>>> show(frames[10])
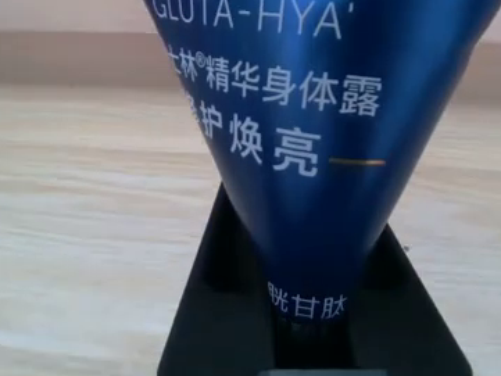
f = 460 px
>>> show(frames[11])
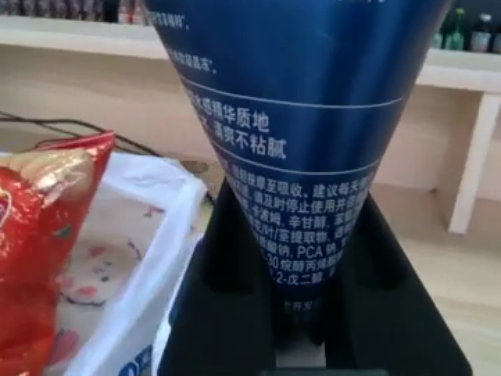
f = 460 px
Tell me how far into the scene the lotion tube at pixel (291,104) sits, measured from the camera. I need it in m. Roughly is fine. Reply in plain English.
The depth of the lotion tube at pixel (291,104) is 0.06 metres.

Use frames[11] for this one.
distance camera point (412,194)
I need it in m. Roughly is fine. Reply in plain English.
Relative to the camera, point (412,194) sits at a depth of 0.56 metres.

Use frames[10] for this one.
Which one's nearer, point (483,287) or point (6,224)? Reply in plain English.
The nearer to the camera, of point (483,287) and point (6,224), is point (483,287).

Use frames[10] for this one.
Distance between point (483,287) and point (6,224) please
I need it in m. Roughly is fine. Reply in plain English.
Point (6,224) lies at a distance from point (483,287) of about 0.26 metres.

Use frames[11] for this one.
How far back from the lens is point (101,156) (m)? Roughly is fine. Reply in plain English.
Along the camera's viewing axis, point (101,156) is 0.34 metres out.

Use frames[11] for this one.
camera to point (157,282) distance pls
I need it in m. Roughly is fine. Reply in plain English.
The camera sees point (157,282) at a depth of 0.29 metres.

